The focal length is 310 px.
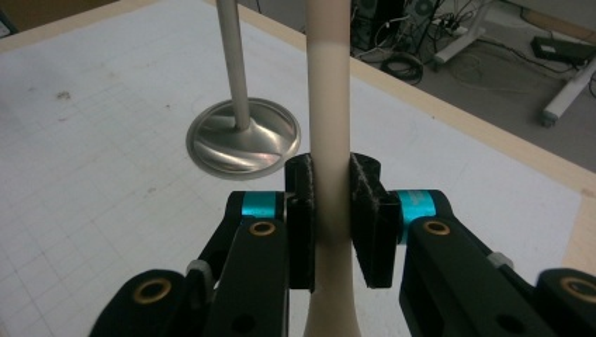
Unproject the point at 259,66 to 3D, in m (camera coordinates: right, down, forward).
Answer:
(-0.063, -0.167, 0.502)

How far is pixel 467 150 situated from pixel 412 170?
0.293 ft

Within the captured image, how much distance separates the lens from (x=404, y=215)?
0.253ft

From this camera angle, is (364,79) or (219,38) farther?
(219,38)

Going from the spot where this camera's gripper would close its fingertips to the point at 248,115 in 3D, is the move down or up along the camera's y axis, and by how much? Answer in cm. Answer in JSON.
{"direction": "up", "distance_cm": 7.1}

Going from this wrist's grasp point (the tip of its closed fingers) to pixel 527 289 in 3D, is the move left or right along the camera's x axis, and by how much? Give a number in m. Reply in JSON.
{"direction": "right", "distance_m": 0.036}

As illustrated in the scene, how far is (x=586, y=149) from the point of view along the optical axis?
131.2 cm

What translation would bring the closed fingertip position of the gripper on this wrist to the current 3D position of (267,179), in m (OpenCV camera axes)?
(-0.044, 0.006, 0.247)

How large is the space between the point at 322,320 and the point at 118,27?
654 mm

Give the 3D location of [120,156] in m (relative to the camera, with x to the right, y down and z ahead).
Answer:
(-0.218, -0.014, 0.373)

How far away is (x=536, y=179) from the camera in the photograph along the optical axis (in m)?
0.375

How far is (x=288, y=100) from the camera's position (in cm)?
45.2

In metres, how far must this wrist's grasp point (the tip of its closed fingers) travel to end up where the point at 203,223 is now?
0.241

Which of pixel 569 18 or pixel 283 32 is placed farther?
pixel 569 18

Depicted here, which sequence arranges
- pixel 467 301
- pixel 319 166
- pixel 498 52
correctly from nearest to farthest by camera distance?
pixel 467 301 < pixel 319 166 < pixel 498 52

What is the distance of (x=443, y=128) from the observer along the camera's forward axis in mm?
426

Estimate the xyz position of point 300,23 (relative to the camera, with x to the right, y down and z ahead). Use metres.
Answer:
(0.015, -0.944, 1.983)

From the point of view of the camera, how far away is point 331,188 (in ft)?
0.327

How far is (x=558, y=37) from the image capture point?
1.869 meters

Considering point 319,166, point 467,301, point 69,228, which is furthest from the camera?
point 69,228

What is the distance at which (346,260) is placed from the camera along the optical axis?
0.351 ft

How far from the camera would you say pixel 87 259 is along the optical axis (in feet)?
0.962

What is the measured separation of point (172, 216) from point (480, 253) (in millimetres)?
317

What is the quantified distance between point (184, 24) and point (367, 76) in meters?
0.364

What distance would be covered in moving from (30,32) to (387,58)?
5.095 feet

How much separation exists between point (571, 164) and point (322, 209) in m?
0.460

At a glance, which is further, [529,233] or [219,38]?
[219,38]
